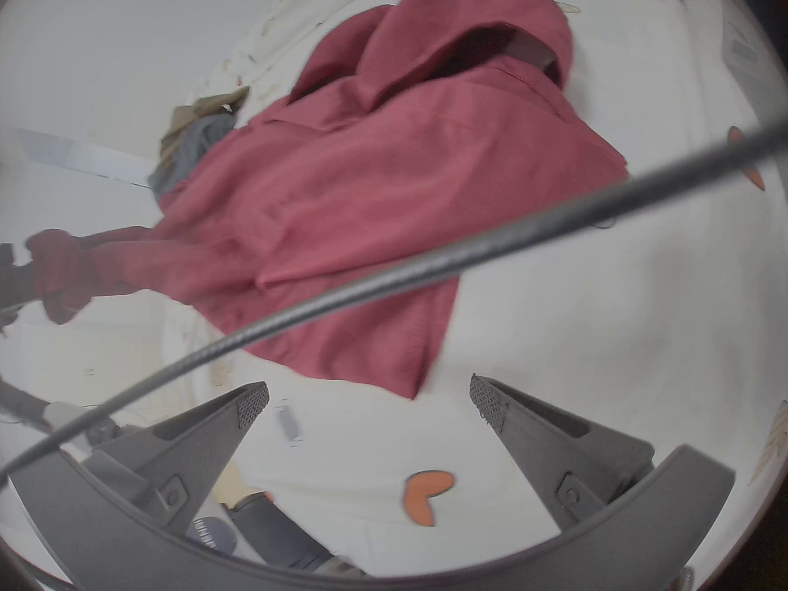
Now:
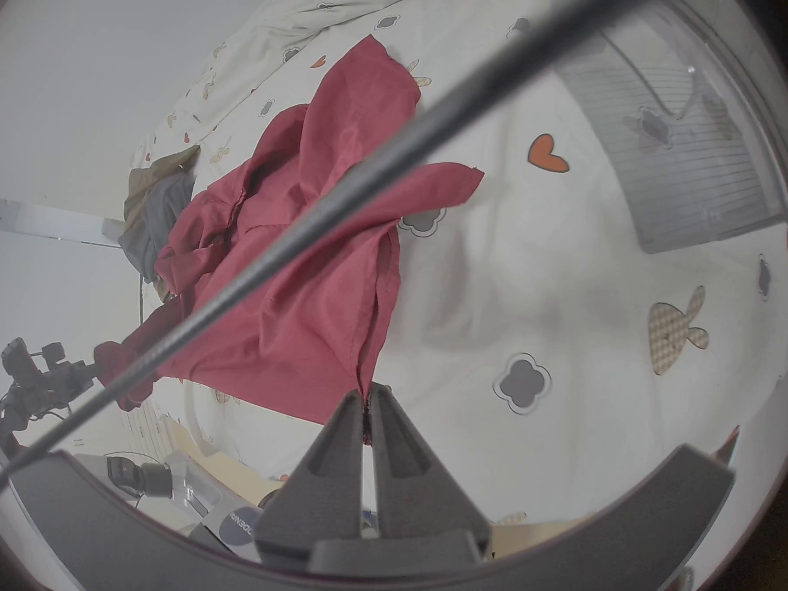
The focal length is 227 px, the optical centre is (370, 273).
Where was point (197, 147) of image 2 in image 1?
[247, 88]
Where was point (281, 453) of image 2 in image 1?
[271, 472]
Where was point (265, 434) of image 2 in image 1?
[256, 442]
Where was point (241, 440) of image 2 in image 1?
hidden
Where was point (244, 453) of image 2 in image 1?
hidden
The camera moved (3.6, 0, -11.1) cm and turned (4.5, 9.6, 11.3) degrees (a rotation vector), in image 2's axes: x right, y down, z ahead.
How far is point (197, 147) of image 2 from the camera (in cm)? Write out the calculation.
In image 1: (247, 88)
Lens distortion: too large to triangulate
Estimated depth ≈ 55.6 cm
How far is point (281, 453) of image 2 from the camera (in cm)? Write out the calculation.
In image 1: (271, 472)
Lens distortion: too large to triangulate
Estimated depth ≈ 27.7 cm
